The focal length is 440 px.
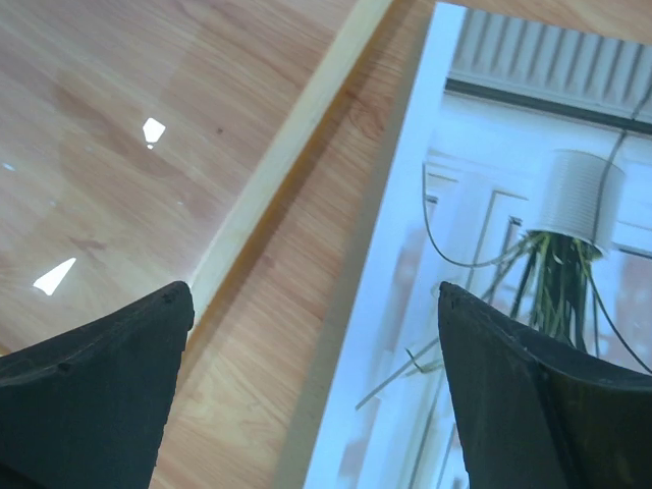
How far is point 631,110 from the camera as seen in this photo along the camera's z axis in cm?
22.9

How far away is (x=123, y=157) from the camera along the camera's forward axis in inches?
10.33

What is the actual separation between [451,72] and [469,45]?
1.8cm

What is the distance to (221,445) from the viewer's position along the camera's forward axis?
0.825 ft

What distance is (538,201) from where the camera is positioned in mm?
234

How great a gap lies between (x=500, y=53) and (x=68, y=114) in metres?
0.257

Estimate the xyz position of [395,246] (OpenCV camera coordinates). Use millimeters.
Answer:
(38, 1, 238)

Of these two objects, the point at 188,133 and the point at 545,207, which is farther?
the point at 188,133

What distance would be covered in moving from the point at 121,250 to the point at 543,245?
0.788 ft

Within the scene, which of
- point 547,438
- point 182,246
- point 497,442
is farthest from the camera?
point 182,246

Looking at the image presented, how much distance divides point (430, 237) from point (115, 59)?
217 mm

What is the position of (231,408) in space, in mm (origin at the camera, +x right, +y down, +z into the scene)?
(-54, 94, 251)

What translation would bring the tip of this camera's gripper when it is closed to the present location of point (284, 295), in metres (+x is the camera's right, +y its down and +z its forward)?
(-0.018, 0.012, 0.100)

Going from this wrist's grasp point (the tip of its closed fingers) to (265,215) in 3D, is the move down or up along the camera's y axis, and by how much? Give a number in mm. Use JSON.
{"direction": "up", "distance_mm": 34}

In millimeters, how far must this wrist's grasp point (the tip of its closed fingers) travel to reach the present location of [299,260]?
100

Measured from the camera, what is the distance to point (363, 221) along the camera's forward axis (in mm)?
244

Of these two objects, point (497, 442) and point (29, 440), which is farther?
point (497, 442)

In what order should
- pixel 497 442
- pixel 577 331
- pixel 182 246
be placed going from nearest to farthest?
pixel 497 442 < pixel 577 331 < pixel 182 246

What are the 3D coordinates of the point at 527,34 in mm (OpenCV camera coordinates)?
(110, -115, 235)

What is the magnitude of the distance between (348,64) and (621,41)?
0.146 m

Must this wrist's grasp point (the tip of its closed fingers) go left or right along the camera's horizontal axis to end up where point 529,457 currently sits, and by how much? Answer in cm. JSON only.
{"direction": "right", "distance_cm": 4.2}

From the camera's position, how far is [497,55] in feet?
0.776

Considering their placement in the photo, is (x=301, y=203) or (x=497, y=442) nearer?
(x=497, y=442)

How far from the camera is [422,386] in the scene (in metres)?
0.236

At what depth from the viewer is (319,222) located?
0.248 metres

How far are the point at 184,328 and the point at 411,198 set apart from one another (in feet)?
0.468

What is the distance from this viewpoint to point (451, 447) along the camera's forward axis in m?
0.233
